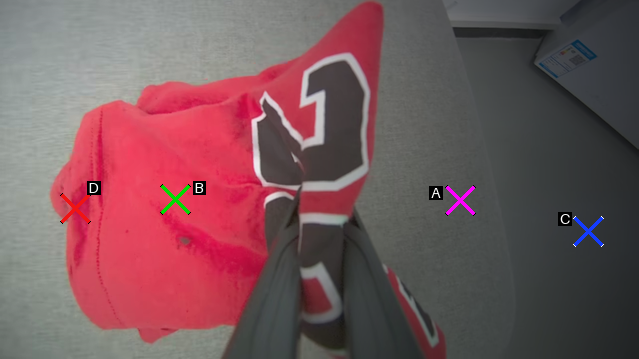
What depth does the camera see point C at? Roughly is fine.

Roughly 660 millimeters.

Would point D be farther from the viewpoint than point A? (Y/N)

N.

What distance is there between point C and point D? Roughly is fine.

Roughly 1066 millimeters.

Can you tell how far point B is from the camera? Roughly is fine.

Roughly 146 millimeters.

